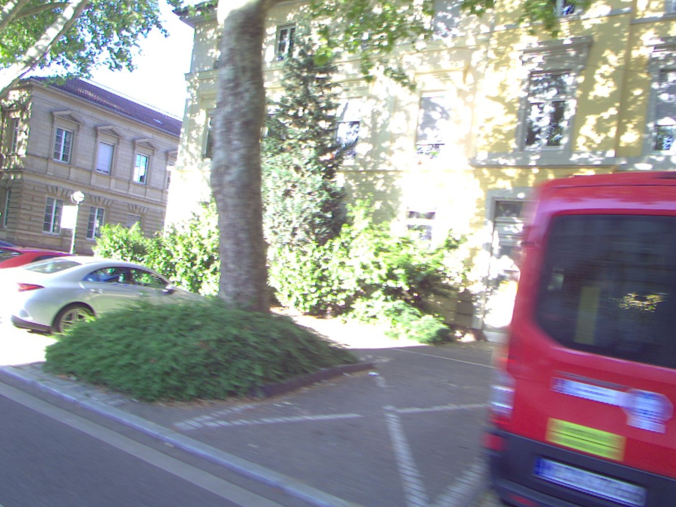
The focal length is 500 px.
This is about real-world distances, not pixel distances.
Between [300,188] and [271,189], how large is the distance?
3.25ft

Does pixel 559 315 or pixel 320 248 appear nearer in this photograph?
pixel 559 315

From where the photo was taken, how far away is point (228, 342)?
21.2ft

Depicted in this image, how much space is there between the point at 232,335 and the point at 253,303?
40.8 inches

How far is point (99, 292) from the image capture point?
8596 mm

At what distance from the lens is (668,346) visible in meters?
2.81

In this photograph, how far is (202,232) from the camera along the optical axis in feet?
60.4

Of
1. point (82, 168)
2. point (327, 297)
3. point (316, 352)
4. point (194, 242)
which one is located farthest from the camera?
point (82, 168)

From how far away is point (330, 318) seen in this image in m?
15.4

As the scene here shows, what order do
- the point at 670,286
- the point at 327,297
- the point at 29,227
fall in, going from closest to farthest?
the point at 670,286, the point at 327,297, the point at 29,227

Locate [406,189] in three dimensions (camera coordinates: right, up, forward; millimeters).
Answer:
(2391, 2156, 17704)

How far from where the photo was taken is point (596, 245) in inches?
120

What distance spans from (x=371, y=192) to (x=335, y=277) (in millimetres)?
4801

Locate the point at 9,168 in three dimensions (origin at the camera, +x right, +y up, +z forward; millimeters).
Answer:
(-19695, 4872, 30287)

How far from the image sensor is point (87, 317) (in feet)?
23.5

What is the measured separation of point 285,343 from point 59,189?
96.8 ft

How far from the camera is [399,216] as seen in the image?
17.7 m

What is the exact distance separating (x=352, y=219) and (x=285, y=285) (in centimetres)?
306

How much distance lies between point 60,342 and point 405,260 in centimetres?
879

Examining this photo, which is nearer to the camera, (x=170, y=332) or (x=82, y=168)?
(x=170, y=332)

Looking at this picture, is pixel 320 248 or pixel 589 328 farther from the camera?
pixel 320 248

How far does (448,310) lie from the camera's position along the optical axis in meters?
16.4

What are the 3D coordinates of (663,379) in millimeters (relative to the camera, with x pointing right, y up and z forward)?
(1838, -687, 2788)
